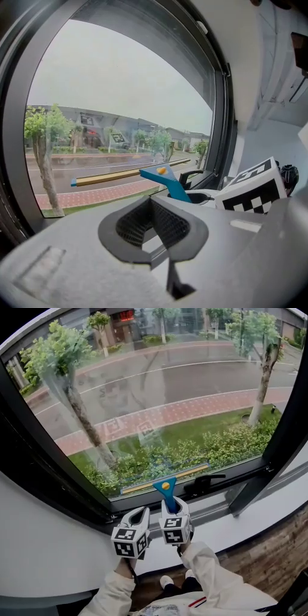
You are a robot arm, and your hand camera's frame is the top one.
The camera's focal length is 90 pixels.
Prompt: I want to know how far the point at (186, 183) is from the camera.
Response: Its depth is about 31.3 centimeters.

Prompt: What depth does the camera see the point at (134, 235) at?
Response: Close to 7.3 centimeters.

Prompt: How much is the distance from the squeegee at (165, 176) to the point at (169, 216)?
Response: That's roughly 10.7 centimeters.

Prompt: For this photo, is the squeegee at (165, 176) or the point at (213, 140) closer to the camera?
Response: The squeegee at (165, 176) is nearer the lens.

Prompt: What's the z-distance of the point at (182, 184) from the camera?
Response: Looks like 30.0 centimeters.

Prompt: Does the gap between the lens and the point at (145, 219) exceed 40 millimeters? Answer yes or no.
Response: yes

